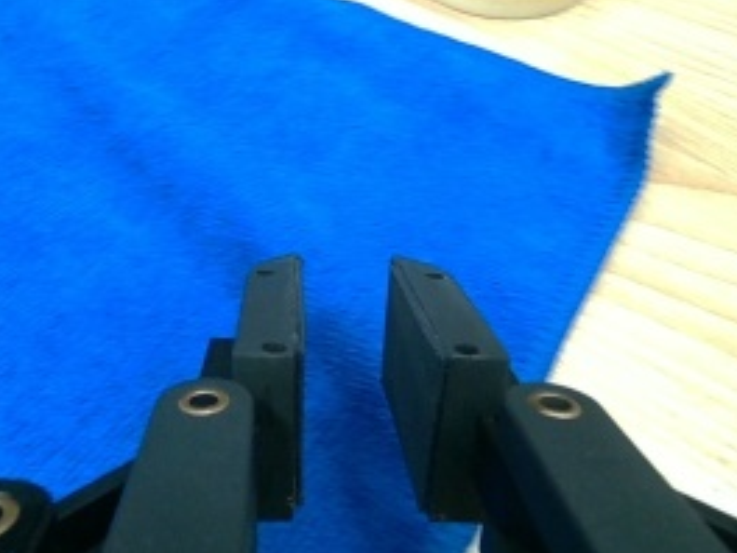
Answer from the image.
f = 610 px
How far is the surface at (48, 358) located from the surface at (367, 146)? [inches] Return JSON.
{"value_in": 4.0}
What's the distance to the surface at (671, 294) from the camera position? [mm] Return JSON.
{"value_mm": 152}
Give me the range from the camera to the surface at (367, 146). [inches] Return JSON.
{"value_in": 6.9}
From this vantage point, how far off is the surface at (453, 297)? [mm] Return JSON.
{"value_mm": 93}
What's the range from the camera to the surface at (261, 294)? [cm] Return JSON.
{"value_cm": 9.2}
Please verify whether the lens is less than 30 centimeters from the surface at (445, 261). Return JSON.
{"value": true}
